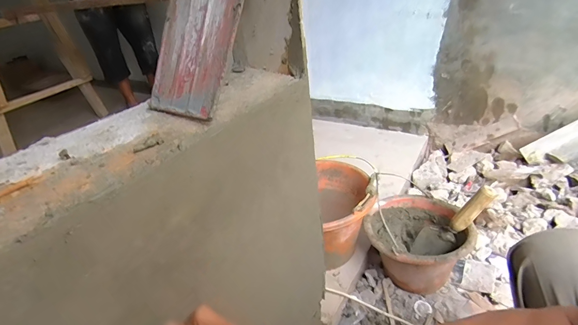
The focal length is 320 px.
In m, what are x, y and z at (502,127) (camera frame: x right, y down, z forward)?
(0.827, -0.135, 1.231)

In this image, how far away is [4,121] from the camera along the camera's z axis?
4.969 ft

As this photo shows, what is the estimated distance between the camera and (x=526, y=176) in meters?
1.087

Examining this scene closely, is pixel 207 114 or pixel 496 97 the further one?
pixel 496 97

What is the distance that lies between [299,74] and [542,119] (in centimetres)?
121.0

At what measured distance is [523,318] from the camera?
10.45 inches

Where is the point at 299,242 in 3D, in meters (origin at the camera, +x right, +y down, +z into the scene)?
(0.016, 0.127, 0.505)

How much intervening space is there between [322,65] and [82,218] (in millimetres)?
1506

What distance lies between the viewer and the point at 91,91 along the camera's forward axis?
2.011 meters

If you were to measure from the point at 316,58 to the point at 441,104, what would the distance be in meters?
0.626

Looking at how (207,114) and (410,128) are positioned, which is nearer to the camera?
(207,114)

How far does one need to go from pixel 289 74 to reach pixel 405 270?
0.580 meters

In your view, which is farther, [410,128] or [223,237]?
[410,128]

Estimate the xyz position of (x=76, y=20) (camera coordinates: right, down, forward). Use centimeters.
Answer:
(-114.7, -76.4, 171.9)

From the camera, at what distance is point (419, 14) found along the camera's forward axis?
1240 millimetres

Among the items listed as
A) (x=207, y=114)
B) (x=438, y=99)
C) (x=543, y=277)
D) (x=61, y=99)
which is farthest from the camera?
(x=61, y=99)

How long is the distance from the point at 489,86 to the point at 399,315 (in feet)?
2.915

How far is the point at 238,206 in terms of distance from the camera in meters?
0.342

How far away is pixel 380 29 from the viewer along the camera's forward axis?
1.355 metres

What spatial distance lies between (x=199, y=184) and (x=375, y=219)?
0.672 m

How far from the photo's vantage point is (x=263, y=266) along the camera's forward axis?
43.8cm

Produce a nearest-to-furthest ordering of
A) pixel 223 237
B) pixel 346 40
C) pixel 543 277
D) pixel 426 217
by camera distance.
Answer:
pixel 223 237 < pixel 543 277 < pixel 426 217 < pixel 346 40

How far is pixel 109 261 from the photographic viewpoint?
0.227 meters
